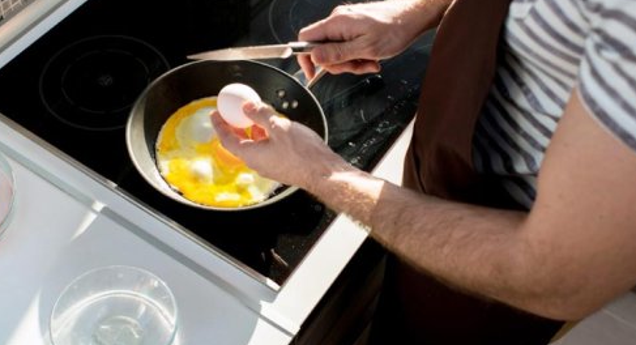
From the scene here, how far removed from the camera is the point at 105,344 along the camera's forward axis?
0.96m

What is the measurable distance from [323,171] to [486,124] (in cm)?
20

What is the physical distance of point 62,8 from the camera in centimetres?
128

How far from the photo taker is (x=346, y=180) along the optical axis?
94cm

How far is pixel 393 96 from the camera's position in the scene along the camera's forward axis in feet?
4.03

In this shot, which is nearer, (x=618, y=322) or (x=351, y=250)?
(x=351, y=250)

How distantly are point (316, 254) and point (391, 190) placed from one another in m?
0.17

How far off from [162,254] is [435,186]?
357mm

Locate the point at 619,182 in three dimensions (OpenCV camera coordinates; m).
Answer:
(0.24, 0.01, 0.65)

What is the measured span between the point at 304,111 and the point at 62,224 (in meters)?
0.38

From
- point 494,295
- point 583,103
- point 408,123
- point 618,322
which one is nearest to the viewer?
point 583,103

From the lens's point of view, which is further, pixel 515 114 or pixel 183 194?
pixel 183 194

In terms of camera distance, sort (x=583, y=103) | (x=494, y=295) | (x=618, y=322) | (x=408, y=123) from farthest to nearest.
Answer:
1. (x=618, y=322)
2. (x=408, y=123)
3. (x=494, y=295)
4. (x=583, y=103)

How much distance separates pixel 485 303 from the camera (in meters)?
1.09

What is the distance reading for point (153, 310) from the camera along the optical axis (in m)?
0.98

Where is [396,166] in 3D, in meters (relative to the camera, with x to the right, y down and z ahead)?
(0.11, -0.01, 1.16)

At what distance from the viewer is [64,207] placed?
105 cm

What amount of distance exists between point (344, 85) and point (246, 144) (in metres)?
0.28

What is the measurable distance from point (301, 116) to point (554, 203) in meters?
0.54

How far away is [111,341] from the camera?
97cm

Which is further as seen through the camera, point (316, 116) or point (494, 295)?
point (316, 116)

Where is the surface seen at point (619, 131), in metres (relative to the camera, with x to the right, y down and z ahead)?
(0.23, -0.03, 0.63)

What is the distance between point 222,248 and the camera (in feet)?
3.38
